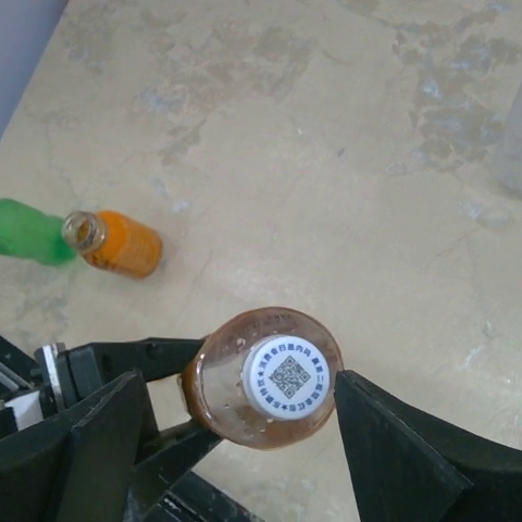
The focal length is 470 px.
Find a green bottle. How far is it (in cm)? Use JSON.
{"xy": [12, 228], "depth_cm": 49.9}
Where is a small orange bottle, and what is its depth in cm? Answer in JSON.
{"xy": [114, 241], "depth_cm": 47.3}
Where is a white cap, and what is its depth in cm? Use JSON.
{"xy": [284, 375], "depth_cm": 16.8}
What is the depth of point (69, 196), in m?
0.616
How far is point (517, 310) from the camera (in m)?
0.416
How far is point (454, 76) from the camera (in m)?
0.471
